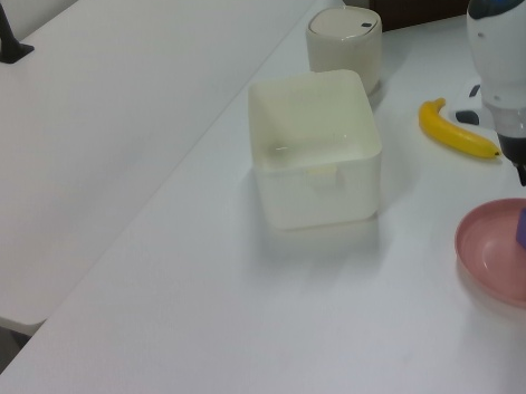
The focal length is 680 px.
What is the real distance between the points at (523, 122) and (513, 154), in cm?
6.8
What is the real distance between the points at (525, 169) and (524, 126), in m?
0.100
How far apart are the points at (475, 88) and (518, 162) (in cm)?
10.5
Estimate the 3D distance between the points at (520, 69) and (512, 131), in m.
0.094
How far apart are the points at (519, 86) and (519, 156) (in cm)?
11.7
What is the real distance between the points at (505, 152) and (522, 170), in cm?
11.4
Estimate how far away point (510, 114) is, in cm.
77.2
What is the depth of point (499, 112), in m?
0.780
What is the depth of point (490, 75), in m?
0.746
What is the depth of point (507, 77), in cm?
73.5
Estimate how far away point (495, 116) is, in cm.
79.3
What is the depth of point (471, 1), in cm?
73.1
